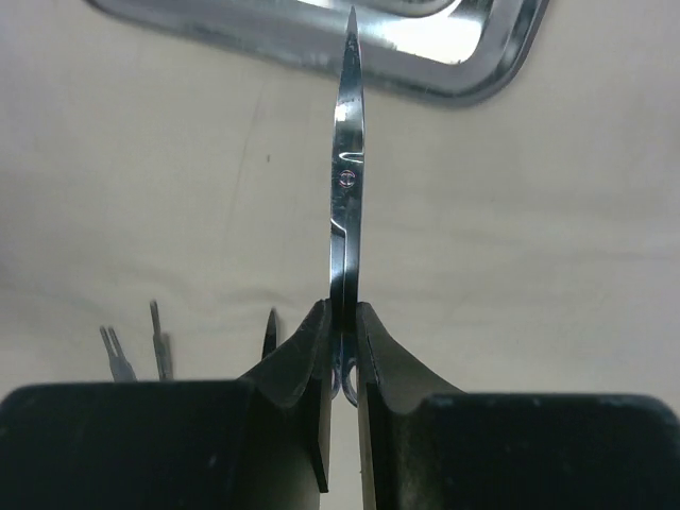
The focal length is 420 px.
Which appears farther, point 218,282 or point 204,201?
point 218,282

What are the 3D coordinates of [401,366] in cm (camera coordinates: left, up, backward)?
(-1.1, -2.2, -8.8)

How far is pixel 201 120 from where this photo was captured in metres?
0.24

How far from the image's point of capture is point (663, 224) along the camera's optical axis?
0.720ft

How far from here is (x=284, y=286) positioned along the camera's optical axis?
0.902ft

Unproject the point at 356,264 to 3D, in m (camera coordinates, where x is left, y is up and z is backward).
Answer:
(-0.003, -0.001, -0.141)

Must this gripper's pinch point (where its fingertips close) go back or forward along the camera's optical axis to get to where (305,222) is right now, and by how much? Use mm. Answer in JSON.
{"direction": "forward", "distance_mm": 107}

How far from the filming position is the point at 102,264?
0.29m

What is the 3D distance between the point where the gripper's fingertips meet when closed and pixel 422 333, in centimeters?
13.2

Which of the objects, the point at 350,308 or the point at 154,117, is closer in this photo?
the point at 350,308

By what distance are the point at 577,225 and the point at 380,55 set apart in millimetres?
140

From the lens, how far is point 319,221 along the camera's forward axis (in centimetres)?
25.4

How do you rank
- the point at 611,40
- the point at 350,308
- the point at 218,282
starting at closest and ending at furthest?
the point at 350,308 < the point at 611,40 < the point at 218,282

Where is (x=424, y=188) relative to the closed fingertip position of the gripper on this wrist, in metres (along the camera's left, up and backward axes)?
(-0.044, 0.059, -0.086)

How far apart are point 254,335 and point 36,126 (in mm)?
194

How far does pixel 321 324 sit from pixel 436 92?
15.4 centimetres

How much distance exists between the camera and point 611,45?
0.640 ft

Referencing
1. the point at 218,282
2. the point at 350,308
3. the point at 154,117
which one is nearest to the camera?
the point at 350,308

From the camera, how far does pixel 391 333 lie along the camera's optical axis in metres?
0.27

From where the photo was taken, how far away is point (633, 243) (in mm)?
226

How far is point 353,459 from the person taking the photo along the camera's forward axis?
12.66 inches

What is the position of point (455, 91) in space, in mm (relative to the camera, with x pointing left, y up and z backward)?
(-55, 87, -214)

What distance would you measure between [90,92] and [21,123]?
5.8 cm

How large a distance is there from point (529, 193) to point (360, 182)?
13.3 cm

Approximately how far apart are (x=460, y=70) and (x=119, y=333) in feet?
0.97

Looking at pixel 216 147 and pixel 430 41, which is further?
pixel 216 147

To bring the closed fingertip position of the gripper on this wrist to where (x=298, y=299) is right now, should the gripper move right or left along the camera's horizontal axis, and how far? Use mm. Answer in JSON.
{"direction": "left", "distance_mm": 32}
